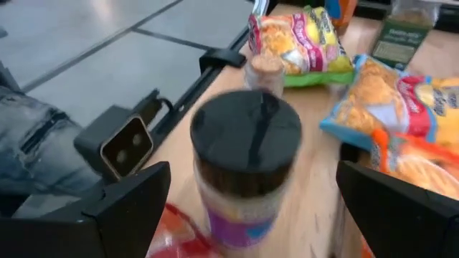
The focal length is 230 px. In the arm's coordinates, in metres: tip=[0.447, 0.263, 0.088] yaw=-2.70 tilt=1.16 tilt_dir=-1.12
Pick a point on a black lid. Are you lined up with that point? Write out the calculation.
Black lid: at (244, 165)
Going straight down, the gripper lands at: (252, 169)
Error right in the picture ≈ -0.005 m
Error up in the picture ≈ -0.016 m
Picture right, in the arm's axes = (cos(yaw), sin(yaw)) = (cos(-2.70), sin(-2.70)) = (-0.904, -0.427)
Picture up, in the arm's axes = (-sin(yaw), cos(yaw)) = (0.427, -0.904)
Move = error right × picture right + error up × picture up = -0.005 × (-0.904, -0.427) + (-0.016) × (0.427, -0.904) = (-0.002, 0.017) m
Target = tip + move = (0.447, 0.263) + (-0.002, 0.017) = (0.445, 0.280) m
Distance to move = √((-0.002)² + 0.017²) = 0.017 m
Lined up (within 0.02 m)? 0.017 < 0.02, so yes
